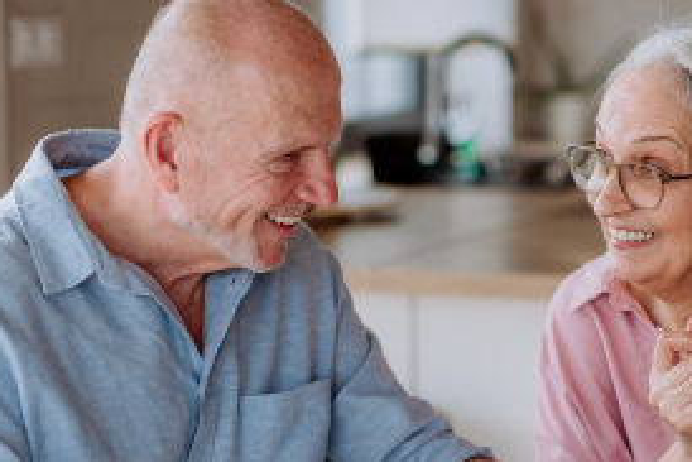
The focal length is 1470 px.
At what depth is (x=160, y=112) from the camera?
144 cm

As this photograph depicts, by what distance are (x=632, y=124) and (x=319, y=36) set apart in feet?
1.42

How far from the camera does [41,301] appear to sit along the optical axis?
137 centimetres

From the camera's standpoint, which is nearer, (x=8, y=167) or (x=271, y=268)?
(x=271, y=268)

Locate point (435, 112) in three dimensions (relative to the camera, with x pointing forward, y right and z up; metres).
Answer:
(5.00, 0.30, 0.40)

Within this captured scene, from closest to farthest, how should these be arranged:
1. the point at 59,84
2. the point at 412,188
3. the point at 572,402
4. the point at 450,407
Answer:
1. the point at 572,402
2. the point at 450,407
3. the point at 59,84
4. the point at 412,188

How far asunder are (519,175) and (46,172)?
267cm

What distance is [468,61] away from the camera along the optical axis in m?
5.50

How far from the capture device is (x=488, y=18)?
5.12m

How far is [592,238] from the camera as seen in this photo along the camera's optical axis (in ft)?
9.62

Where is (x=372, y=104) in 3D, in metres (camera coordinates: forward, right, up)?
(5.32, 0.10, 0.45)

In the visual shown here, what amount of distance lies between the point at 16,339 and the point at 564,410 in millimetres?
704

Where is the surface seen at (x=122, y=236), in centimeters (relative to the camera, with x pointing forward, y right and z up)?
(149, -22, -1)

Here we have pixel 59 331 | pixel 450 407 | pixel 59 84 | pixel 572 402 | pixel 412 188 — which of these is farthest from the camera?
pixel 412 188

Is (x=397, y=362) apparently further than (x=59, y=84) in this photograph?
No

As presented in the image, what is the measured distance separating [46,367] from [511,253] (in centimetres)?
154

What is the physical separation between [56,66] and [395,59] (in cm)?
243

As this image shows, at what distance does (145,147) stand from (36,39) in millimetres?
1808

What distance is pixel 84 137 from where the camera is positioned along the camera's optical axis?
1.59 m

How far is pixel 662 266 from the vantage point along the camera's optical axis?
170cm

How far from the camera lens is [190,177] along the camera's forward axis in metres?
1.44

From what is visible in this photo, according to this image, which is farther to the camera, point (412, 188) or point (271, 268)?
point (412, 188)

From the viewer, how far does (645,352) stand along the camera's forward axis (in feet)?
5.71
